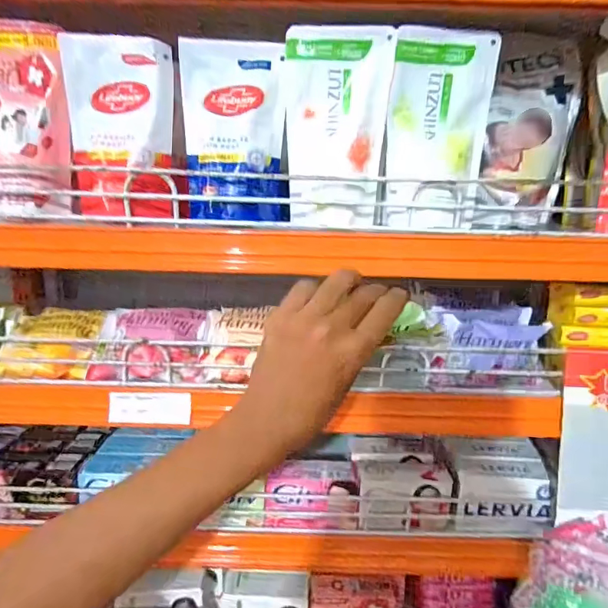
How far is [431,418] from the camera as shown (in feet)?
1.44

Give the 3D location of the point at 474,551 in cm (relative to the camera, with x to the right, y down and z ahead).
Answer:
(17.2, 25.1, 46.6)

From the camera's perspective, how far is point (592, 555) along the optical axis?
1.379ft

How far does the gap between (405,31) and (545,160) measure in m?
0.18

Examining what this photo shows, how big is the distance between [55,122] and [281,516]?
411 mm

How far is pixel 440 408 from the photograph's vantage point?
434 millimetres

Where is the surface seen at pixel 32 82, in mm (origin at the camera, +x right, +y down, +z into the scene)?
(-219, -178, 371)

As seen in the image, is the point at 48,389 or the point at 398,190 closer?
the point at 398,190

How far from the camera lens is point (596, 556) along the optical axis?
420mm

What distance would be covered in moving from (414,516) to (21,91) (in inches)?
20.14

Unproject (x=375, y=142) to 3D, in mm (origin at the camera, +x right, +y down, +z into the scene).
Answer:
(59, -133, 379)

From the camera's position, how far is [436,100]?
381 mm

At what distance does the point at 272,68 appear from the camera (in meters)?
0.38

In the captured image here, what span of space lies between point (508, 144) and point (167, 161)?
307 millimetres

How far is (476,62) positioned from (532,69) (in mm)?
111

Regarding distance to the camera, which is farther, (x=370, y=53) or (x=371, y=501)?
(x=371, y=501)

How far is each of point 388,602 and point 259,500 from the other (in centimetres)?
19.5

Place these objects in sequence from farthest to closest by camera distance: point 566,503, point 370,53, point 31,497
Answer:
point 31,497, point 566,503, point 370,53

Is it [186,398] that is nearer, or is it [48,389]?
[186,398]

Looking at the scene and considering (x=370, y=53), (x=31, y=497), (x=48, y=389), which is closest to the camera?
(x=370, y=53)

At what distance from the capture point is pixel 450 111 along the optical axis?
385mm

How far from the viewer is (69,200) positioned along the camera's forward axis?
402 mm

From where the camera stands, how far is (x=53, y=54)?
37.1cm
